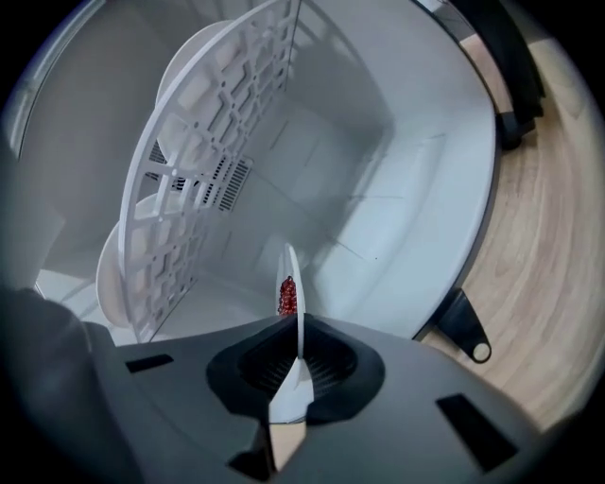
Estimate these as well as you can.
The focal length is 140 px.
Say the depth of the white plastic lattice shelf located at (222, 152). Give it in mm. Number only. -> 126
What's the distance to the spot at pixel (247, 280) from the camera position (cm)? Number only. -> 25.6
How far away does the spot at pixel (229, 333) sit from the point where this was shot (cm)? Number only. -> 6.8
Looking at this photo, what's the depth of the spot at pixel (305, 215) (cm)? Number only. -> 23.7
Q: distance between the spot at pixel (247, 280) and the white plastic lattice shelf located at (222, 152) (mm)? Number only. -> 212
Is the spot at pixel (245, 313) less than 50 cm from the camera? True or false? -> true
